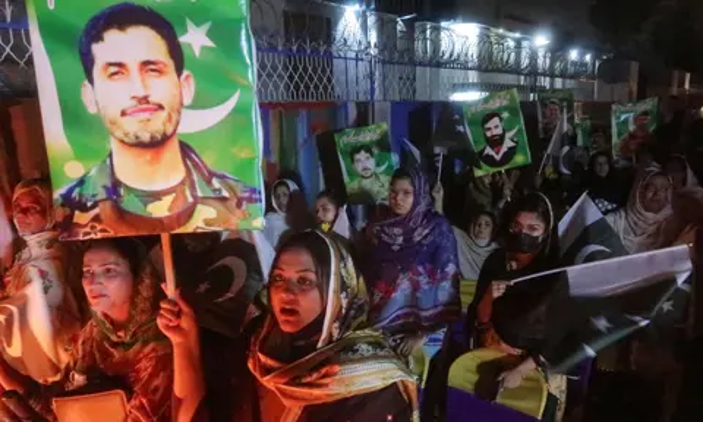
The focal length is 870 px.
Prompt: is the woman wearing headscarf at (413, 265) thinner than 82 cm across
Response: yep

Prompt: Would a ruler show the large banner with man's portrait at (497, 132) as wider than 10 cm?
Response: yep

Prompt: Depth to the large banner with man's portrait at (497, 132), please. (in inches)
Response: 183.4 in

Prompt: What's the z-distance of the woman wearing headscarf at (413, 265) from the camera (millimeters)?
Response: 4527 mm

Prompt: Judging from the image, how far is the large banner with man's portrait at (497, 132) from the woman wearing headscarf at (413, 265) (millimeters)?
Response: 851 mm

